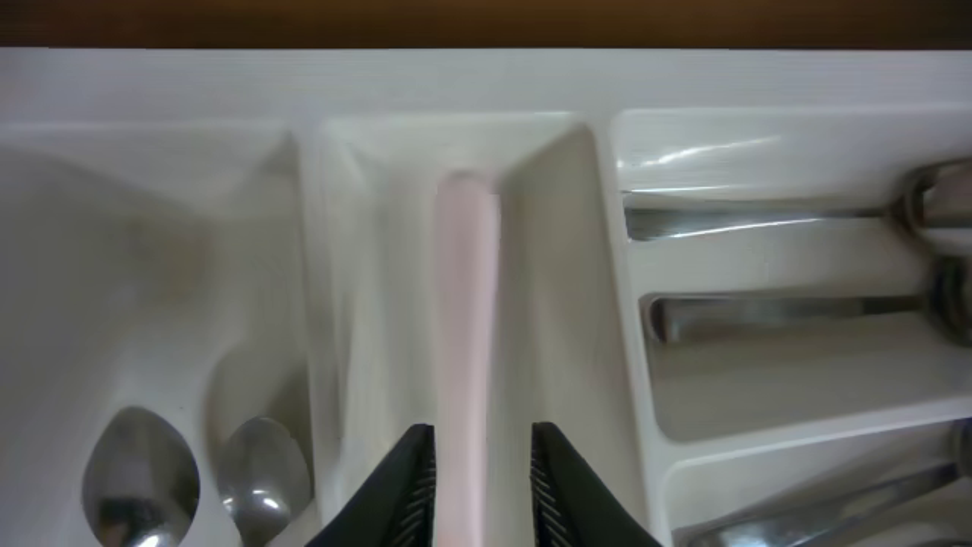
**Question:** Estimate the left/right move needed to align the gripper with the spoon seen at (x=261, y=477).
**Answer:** 6.9 cm to the left

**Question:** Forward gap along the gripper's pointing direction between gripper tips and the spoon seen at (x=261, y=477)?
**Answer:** 3.7 cm

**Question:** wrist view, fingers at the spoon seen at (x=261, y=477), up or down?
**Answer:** Down

